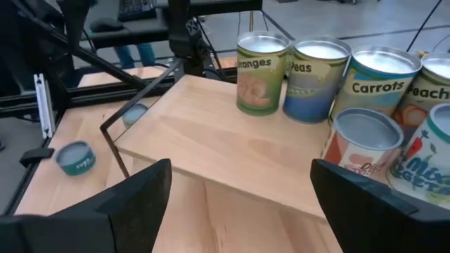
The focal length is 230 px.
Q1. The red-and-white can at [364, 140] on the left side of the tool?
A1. No.

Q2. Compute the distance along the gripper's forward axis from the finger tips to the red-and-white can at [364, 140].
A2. Roughly 4.2 in ahead of the tips.

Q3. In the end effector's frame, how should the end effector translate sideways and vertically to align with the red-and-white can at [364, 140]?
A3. Shift 5.0 in to the right and 1.3 in down.

